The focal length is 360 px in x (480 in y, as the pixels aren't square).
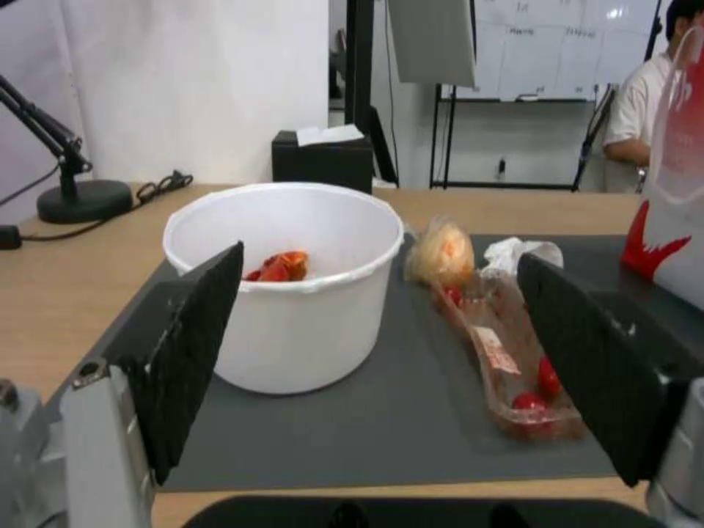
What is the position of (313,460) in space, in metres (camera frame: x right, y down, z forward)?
(-0.028, 0.107, 0.260)

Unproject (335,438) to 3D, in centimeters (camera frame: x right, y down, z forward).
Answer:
(-1.3, 10.1, 27.6)

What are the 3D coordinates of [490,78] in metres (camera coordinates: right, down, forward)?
(1.097, -1.110, 2.822)

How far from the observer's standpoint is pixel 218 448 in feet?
0.868

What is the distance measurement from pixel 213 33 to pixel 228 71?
6.1 cm

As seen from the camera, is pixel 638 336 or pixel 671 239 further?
pixel 671 239

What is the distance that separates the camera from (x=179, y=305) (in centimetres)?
8.8

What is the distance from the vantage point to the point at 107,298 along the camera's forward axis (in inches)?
16.52

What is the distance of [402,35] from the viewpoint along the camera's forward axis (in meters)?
1.920

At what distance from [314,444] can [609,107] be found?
2461mm

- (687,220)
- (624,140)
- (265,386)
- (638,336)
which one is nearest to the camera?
(638,336)

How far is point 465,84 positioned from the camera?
1.808m

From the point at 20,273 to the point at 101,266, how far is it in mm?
94

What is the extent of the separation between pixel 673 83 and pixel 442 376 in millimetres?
359

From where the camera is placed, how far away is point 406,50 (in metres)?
1.967

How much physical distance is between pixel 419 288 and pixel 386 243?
0.361ft

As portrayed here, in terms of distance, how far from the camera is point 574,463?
0.262 meters

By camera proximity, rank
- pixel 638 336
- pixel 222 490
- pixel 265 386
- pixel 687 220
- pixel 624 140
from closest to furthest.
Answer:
pixel 638 336 → pixel 222 490 → pixel 265 386 → pixel 687 220 → pixel 624 140

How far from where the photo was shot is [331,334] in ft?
0.941

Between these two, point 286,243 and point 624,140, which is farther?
point 624,140

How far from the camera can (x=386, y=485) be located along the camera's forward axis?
0.813 feet

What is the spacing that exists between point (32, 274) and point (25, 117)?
26.4 cm

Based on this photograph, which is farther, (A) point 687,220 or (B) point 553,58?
(B) point 553,58
